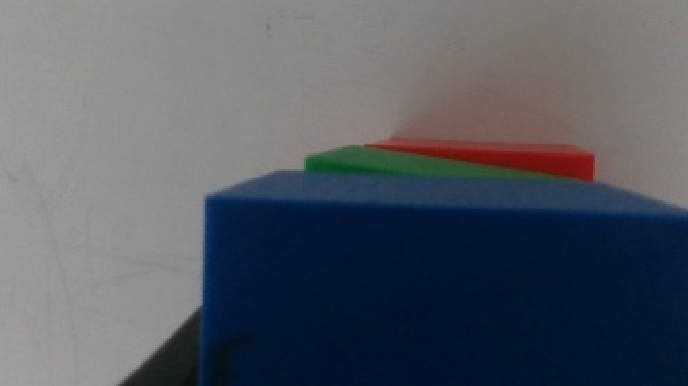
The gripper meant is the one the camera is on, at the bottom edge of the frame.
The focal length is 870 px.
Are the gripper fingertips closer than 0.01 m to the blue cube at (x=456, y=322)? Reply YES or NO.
NO
